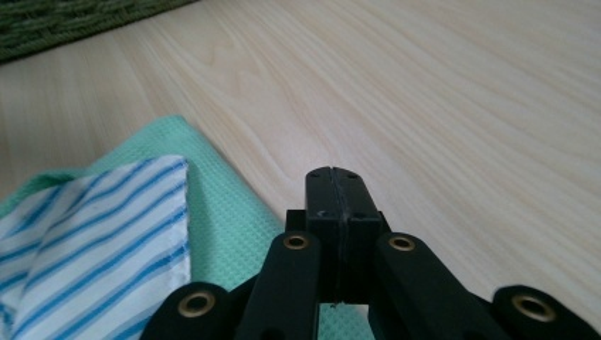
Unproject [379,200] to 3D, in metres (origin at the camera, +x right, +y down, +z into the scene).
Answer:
(0.039, 0.015, 0.153)

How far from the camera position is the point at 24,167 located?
0.572 ft

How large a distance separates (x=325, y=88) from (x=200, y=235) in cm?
11.8

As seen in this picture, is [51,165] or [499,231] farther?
[51,165]

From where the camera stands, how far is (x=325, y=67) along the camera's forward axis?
21.1 centimetres

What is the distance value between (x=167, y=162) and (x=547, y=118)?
21.6 cm

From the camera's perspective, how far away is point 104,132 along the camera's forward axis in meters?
0.187

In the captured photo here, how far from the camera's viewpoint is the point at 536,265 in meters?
0.132

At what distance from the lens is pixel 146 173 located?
157 millimetres

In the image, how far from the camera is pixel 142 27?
0.251 m

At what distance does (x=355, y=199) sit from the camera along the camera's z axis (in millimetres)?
80

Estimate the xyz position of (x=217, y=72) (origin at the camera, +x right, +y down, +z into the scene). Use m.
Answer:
(-0.057, -0.067, 0.213)

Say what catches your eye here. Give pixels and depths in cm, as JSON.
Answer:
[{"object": "pale wooden table", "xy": [440, 92], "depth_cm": 19.3}]

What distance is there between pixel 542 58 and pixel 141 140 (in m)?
0.264

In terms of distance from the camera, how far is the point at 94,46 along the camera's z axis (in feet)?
0.788

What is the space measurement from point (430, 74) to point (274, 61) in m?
0.106

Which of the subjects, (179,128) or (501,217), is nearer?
(501,217)

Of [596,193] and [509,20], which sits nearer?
[596,193]
